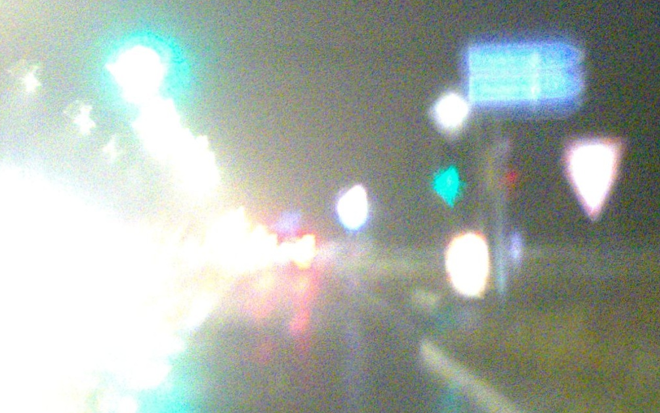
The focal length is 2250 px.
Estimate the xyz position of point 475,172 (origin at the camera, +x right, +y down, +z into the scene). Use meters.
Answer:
(3.17, -0.74, 48.78)

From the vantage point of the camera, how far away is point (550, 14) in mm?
48578

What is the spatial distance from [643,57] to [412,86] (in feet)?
16.4

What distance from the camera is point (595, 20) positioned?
159 ft

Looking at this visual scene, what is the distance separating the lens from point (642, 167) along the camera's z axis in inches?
1923

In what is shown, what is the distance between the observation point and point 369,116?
48865 millimetres

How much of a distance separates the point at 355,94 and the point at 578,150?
5.02 metres

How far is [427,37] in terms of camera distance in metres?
48.7

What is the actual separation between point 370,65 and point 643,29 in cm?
592

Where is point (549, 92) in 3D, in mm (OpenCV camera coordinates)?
(4744, -2433, 48699)

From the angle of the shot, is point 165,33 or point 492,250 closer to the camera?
point 492,250

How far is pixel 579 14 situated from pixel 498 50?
6.27ft

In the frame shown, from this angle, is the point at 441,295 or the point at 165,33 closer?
the point at 441,295

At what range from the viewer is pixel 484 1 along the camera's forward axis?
160 feet

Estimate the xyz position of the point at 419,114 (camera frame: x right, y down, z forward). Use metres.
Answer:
(2.02, -2.05, 50.65)

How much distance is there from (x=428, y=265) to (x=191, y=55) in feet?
25.0

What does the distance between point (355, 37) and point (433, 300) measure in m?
6.06

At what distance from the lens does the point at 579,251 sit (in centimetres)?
4889

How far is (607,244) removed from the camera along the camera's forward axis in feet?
161

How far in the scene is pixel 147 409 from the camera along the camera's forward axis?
1959cm
